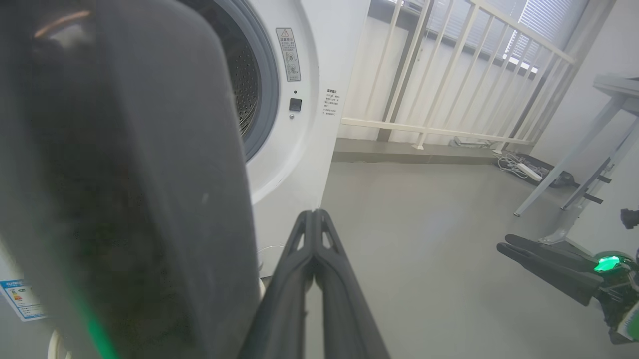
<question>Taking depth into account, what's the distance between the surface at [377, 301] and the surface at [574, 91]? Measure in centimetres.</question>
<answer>186.8 centimetres.</answer>
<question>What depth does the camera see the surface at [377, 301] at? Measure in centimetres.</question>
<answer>60.9 centimetres.</answer>
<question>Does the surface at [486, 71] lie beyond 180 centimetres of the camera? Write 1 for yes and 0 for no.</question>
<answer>0</answer>
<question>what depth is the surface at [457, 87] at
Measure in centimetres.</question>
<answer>137.0 centimetres.</answer>
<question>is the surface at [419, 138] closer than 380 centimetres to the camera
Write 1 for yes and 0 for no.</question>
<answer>1</answer>
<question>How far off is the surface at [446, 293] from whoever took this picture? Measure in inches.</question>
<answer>26.2 inches.</answer>
